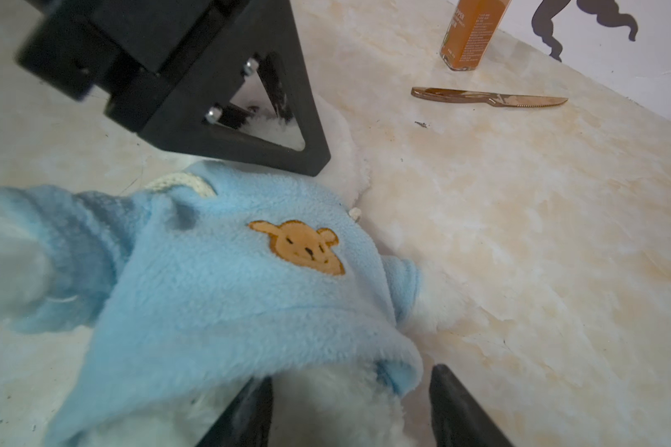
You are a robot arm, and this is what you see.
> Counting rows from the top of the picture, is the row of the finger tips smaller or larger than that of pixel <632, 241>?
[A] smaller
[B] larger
B
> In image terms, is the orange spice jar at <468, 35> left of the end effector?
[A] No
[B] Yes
A
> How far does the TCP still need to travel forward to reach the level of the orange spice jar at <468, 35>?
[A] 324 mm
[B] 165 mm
A
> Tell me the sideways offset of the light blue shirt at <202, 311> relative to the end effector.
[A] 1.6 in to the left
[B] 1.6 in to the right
A
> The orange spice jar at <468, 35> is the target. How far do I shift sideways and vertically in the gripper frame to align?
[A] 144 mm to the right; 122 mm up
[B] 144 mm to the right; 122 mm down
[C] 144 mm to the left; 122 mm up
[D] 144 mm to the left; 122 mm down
A
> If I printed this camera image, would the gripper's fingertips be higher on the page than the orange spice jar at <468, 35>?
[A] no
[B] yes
A
